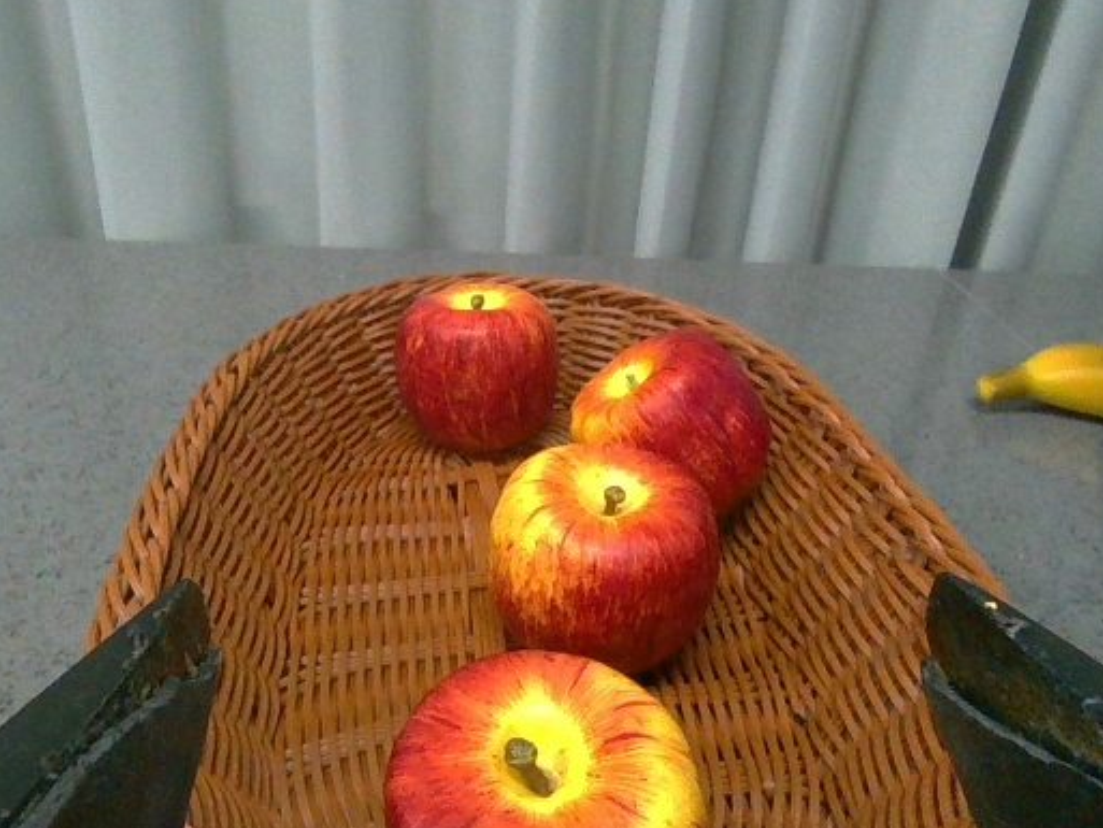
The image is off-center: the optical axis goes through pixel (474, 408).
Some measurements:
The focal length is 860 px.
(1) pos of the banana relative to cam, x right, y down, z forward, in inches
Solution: 12.3, -0.6, 17.2
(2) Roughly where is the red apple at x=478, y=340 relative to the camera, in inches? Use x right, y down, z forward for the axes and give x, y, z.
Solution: 0.1, -1.1, 13.4
